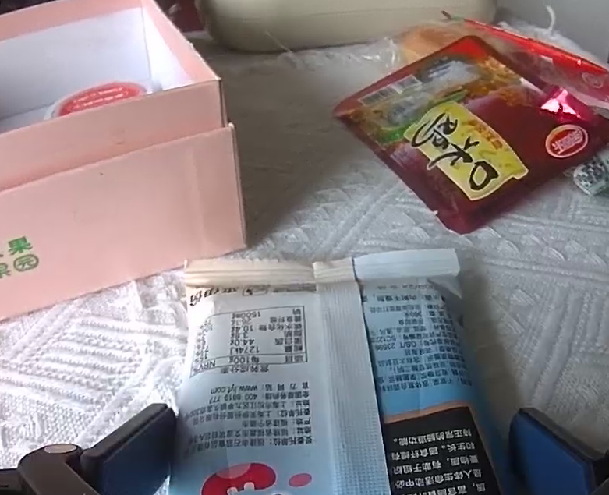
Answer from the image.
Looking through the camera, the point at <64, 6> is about 30.6 centimeters away.
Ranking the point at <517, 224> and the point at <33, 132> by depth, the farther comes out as the point at <517, 224>.
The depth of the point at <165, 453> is 13.5 centimeters.
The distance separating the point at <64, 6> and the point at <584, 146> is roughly 29.3 centimeters.
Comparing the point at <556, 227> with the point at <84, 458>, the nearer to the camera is the point at <84, 458>.
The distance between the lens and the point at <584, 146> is 23.7 centimeters.
